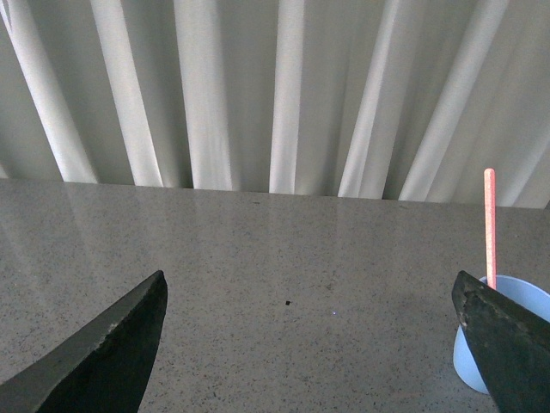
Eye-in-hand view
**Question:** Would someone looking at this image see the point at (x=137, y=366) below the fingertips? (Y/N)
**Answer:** Y.

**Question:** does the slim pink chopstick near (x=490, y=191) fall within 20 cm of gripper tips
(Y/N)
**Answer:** N.

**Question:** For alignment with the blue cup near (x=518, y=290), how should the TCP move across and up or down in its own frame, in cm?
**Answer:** Right by 23.2 cm; down by 16.5 cm.

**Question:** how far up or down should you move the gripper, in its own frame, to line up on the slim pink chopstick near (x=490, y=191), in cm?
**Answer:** Down by 5.6 cm.

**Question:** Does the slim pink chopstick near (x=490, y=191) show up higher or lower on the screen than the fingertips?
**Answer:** Higher.

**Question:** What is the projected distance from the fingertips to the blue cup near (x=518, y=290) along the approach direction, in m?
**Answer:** 0.174 m.

